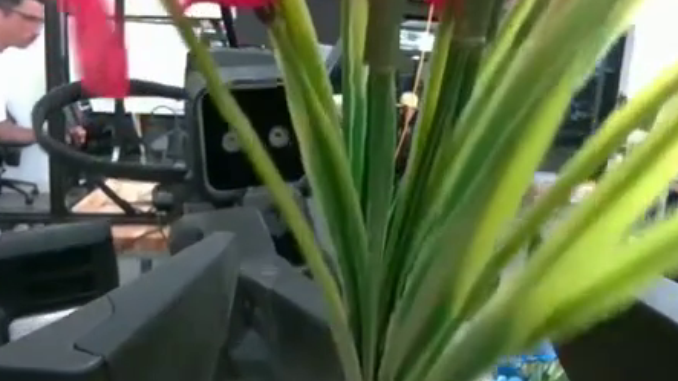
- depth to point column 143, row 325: 68 millimeters
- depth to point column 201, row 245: 97 millimeters
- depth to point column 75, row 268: 164 millimeters
